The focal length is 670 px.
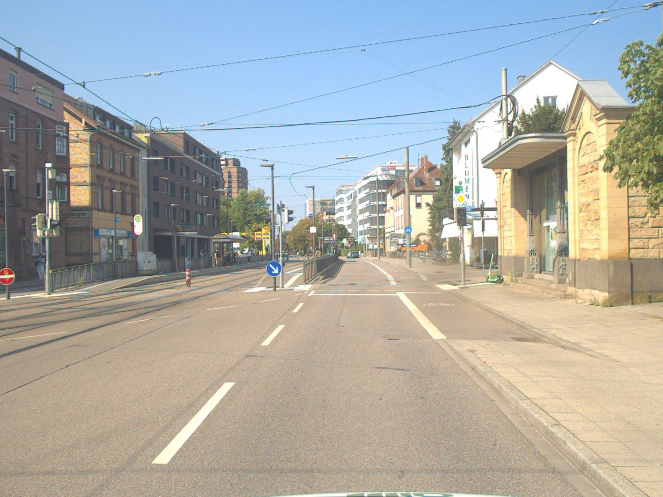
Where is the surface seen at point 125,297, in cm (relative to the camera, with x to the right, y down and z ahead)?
(-815, 185, 2696)

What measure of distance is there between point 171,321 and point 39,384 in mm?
7451

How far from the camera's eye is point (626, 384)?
7276mm

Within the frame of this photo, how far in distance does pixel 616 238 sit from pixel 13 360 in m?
12.4

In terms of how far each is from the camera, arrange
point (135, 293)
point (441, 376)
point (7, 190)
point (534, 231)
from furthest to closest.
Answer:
1. point (7, 190)
2. point (135, 293)
3. point (534, 231)
4. point (441, 376)

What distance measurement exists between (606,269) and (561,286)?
3.46 metres

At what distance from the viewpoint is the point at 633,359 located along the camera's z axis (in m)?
9.05

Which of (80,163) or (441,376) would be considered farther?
(80,163)

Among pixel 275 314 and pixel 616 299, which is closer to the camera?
pixel 616 299

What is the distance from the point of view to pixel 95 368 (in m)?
9.36

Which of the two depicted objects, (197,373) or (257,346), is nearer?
(197,373)

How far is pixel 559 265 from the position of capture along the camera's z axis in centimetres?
1947

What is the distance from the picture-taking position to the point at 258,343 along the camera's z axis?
37.8 ft

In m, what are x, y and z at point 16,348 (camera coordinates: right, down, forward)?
(-5.55, 1.67, 12.10)

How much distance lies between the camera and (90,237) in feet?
198

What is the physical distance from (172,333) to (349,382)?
635cm

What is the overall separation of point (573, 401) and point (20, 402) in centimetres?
580

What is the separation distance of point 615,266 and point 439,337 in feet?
17.9

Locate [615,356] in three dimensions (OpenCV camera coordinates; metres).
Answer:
(4.06, 1.47, 9.39)

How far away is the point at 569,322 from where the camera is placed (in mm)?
13451

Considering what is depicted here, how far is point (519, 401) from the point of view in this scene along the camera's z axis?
6618 mm

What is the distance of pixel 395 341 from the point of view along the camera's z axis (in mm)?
11995

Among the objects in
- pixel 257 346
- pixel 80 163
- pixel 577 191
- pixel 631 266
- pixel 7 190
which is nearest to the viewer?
pixel 257 346
